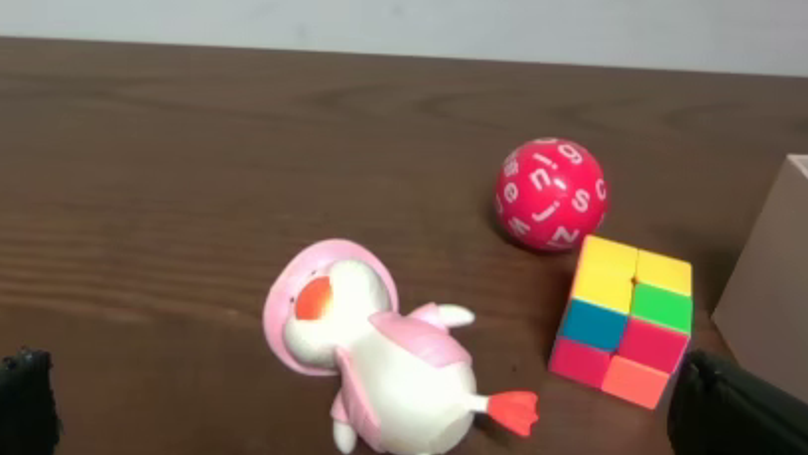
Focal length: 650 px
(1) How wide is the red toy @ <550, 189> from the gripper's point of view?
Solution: Approximately 5.8 cm.
